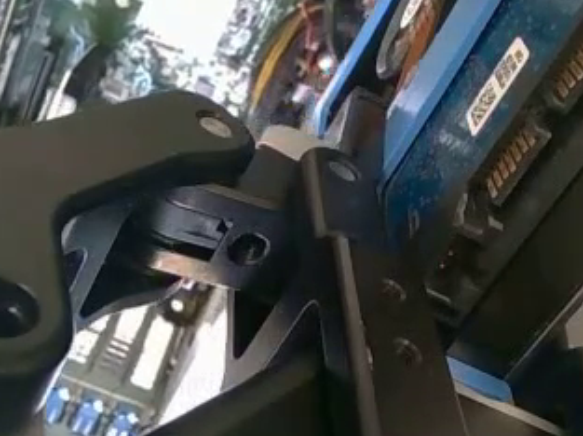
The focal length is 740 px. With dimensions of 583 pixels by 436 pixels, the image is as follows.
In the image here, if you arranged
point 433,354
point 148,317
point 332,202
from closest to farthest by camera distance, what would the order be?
point 433,354 → point 332,202 → point 148,317

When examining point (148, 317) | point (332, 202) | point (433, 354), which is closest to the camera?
point (433, 354)

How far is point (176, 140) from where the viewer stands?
10.2cm

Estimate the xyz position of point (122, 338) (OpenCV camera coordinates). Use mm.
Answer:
(-107, 76, 496)

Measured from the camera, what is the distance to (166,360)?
19.39 inches

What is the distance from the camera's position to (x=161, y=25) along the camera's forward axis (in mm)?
449

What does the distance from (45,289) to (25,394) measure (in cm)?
1.0

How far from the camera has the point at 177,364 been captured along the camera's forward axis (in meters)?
0.468

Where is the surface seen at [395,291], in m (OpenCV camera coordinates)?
(0.013, 0.009, 0.092)

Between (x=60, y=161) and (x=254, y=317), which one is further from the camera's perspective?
(x=254, y=317)

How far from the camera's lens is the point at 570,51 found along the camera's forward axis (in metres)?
0.093

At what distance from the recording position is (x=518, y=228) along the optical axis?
10.1 cm

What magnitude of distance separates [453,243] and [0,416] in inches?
2.47

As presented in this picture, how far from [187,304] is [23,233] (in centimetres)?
42.3

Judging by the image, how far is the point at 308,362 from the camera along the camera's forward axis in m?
0.087

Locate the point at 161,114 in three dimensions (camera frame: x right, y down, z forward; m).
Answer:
(-0.018, -0.015, 0.106)

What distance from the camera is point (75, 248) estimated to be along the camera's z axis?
9.9 centimetres

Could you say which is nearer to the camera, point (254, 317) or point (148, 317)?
point (254, 317)

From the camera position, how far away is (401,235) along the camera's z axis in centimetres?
11.8

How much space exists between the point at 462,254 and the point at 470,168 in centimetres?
1.3

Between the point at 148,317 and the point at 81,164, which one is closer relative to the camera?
the point at 81,164

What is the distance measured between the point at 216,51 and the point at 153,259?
14.25 inches

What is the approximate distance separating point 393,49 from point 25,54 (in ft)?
1.185
